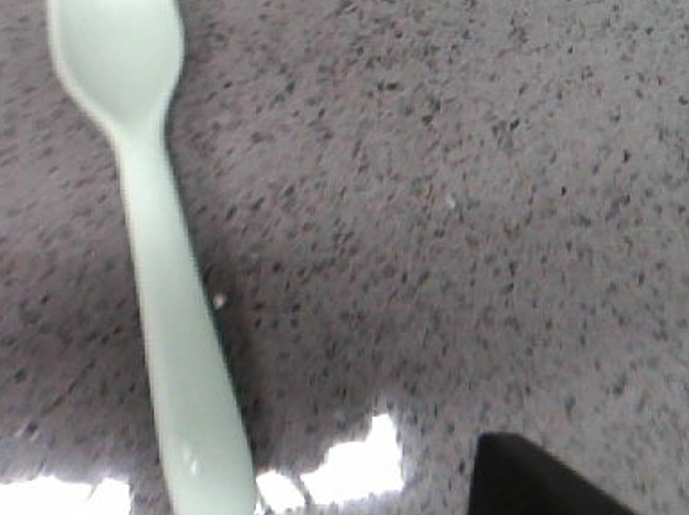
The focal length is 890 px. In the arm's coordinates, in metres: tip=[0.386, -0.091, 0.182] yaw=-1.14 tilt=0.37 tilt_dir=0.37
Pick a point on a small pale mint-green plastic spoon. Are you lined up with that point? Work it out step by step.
Small pale mint-green plastic spoon: pixel (115, 18)
Spot straight below the gripper: (196, 396)
Gap right in the picture ~ -0.021 m
Gap up in the picture ~ 0.094 m
Picture right, in the arm's axes = (cos(yaw), sin(yaw)) = (cos(-1.14), sin(-1.14)) = (0.418, -0.909)
Picture up, in the arm's axes = (-sin(yaw), cos(yaw)) = (0.909, 0.418)
Move = gap right * picture right + gap up * picture up = -0.021 * (0.418, -0.909) + 0.094 * (0.909, 0.418) = (0.077, 0.058) m
New position = tip + move = (0.386, -0.091) + (0.077, 0.058) = (0.463, -0.033) m
Distance to move = sqrt(0.077**2 + 0.058**2) = 0.096 m
Lined up (within 0.02 m)? 0.096 >= 0.02, so no
